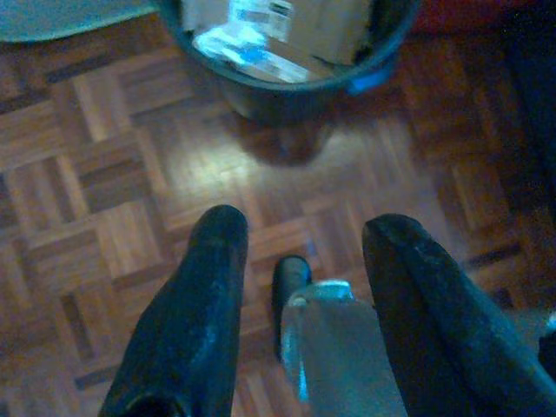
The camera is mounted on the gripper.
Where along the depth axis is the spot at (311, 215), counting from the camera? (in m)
0.649 m
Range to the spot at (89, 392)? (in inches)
25.3 in
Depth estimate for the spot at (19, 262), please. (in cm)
63.8 cm
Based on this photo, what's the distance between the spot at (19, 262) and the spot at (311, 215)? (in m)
0.537 m
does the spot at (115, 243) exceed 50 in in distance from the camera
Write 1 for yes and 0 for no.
0
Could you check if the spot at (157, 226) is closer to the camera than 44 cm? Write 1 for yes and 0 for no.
0
